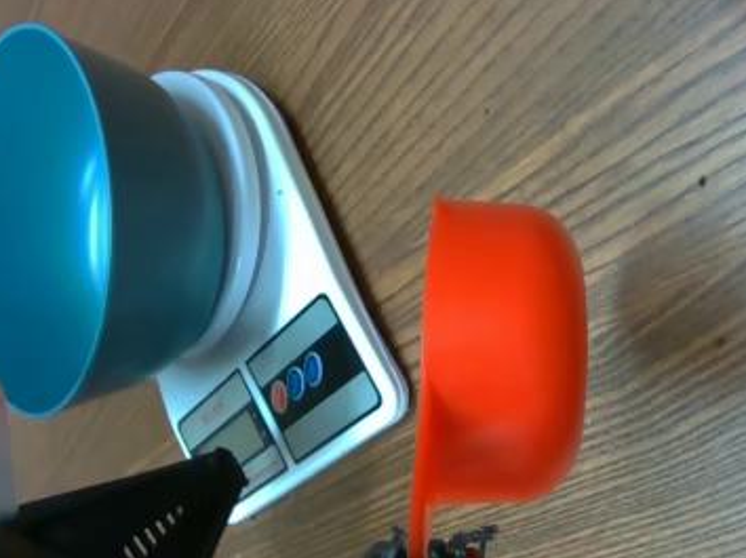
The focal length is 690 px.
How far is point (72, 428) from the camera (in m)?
0.50
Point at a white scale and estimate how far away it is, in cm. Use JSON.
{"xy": [283, 392], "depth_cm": 31.9}
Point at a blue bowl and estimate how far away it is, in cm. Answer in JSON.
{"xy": [85, 182], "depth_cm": 36.5}
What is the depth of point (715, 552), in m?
0.22
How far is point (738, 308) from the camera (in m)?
0.21
